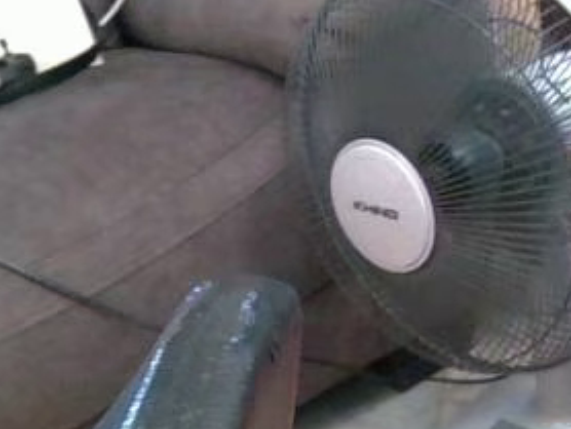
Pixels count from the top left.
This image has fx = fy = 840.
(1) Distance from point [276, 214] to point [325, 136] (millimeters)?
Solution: 161mm.
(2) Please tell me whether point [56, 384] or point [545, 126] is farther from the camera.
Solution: Point [56, 384].
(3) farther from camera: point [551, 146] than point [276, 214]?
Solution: No.
